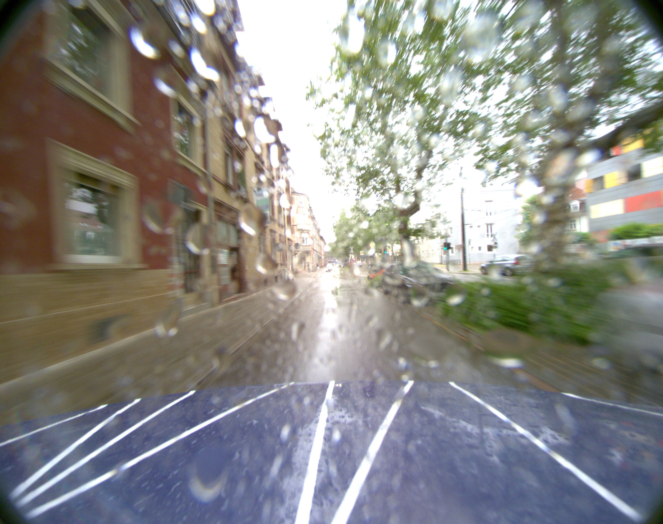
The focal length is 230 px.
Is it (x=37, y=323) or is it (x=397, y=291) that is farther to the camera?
(x=397, y=291)

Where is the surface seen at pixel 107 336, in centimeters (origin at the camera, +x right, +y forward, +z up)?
(-430, 443, -136)

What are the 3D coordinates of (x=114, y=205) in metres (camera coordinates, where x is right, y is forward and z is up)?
(-4.53, 4.83, 1.23)

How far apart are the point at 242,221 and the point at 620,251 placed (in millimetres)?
27996

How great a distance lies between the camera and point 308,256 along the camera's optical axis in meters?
40.5

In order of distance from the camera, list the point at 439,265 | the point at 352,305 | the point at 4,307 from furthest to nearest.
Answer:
the point at 439,265
the point at 352,305
the point at 4,307

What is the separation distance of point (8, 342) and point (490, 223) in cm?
5177

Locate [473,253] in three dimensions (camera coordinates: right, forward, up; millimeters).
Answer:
(23723, 39386, 1859)

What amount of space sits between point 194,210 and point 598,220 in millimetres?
36007

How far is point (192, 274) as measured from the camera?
7615 mm

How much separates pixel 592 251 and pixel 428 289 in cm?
2581

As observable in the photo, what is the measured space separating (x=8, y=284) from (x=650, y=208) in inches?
1432

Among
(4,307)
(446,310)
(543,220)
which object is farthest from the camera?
(446,310)

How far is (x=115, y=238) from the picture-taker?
190 inches

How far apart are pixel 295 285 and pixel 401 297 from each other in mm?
11266

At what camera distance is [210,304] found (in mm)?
8095

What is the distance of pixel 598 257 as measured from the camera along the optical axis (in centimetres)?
2217

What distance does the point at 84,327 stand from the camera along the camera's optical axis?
13.2 ft

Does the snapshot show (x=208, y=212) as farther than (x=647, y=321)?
Yes

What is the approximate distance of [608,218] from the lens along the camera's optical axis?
911 inches

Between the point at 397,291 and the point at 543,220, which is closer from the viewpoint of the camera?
the point at 543,220

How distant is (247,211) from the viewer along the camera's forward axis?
12.0 meters

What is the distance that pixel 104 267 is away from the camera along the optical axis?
15.3ft
